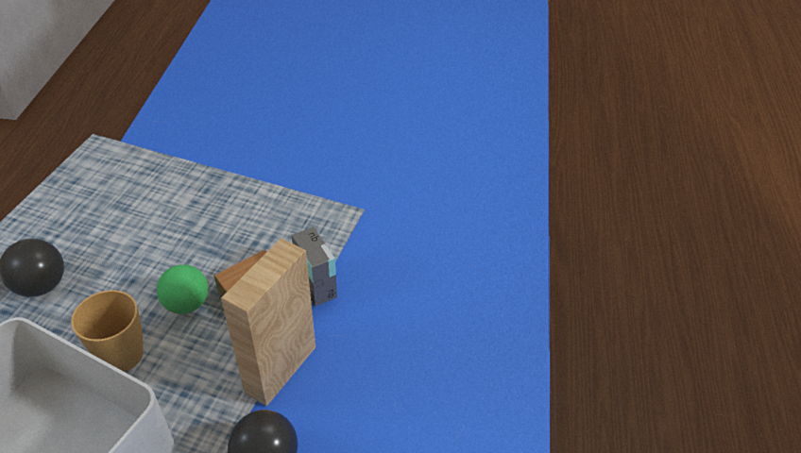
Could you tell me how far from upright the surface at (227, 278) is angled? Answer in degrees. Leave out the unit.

90

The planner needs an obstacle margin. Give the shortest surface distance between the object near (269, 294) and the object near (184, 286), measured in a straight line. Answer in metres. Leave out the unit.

0.105

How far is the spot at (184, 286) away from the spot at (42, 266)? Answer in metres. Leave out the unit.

0.165

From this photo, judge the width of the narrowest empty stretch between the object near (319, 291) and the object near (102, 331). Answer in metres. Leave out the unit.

0.183

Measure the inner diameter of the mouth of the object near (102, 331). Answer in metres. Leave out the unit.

0.061

